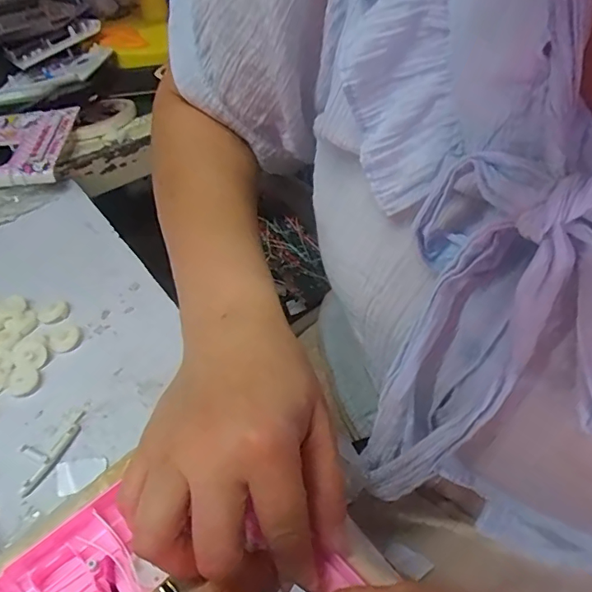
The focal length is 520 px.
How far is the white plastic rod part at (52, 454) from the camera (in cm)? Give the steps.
Endpoints: (85, 414), (23, 483)
True span ≈ 5.9 cm
Apparent span = sqrt((85 - 23)^2 + (483 - 414)^2) = 93 px
Distance from the camera = focal length * true span / apparent span = 520 * 5.9 / 93 = 33.0 cm
